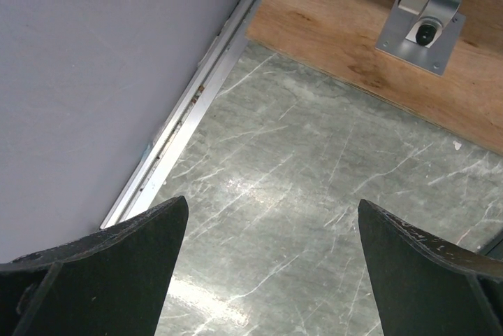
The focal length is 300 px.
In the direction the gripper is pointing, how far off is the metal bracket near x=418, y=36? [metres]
0.289m.

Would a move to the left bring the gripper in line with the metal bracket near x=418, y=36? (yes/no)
No.

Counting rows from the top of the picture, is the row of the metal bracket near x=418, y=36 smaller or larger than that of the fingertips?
Smaller.

